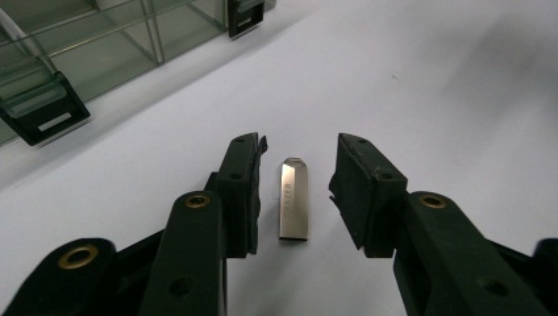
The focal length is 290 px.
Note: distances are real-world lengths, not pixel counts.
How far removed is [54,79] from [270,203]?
10.1 centimetres

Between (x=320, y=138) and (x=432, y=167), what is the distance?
6.1cm

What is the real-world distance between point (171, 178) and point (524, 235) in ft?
0.555

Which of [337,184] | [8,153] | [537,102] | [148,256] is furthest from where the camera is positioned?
[537,102]

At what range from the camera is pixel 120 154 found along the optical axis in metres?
0.129

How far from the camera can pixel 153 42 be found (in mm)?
145

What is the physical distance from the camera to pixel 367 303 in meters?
0.112

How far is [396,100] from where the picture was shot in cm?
17.2

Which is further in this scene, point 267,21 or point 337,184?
point 267,21

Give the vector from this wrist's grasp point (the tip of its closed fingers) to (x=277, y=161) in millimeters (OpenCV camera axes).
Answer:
(-11, 0, 27)

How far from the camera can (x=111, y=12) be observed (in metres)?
0.118

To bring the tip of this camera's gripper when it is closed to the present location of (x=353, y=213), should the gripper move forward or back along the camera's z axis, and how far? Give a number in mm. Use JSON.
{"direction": "back", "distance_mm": 24}

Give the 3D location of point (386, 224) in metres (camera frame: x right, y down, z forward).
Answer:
(0.029, 0.018, 0.078)

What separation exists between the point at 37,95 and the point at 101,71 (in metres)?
0.030

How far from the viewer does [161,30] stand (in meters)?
0.144

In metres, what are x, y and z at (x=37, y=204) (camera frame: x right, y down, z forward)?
(-0.097, 0.019, 0.113)

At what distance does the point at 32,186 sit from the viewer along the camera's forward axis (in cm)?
11.7

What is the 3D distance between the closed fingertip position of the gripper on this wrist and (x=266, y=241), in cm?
3.7

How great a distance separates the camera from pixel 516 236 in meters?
0.136

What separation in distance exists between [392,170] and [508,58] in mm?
211

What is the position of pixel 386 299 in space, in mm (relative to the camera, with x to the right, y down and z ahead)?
(43, 56, 113)

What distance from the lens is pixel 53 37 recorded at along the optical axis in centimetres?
10.8

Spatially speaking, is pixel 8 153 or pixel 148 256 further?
pixel 8 153

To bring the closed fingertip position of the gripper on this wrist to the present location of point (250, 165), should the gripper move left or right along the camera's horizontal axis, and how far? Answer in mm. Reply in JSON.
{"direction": "left", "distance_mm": 18}

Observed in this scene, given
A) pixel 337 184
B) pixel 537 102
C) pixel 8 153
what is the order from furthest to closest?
1. pixel 537 102
2. pixel 8 153
3. pixel 337 184

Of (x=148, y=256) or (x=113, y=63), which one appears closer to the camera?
(x=148, y=256)

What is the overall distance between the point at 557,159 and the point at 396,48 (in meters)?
0.117
